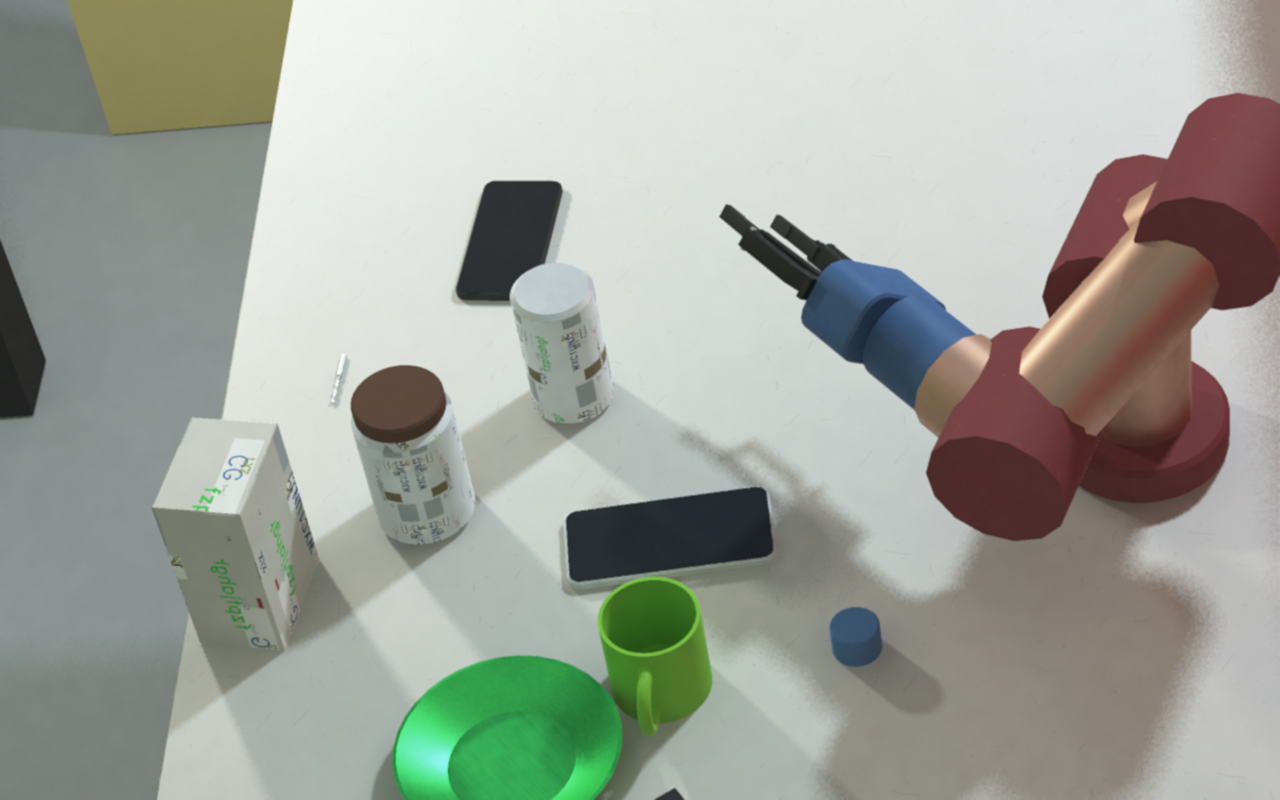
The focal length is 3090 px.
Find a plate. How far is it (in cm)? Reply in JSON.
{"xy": [509, 734], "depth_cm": 224.3}
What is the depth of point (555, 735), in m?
2.237
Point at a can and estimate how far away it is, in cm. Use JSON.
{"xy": [562, 342], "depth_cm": 239.2}
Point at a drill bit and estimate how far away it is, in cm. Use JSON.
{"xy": [338, 377], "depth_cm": 252.8}
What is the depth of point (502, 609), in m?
2.334
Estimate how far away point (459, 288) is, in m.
2.578
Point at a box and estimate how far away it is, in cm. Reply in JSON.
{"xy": [237, 533], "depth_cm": 224.0}
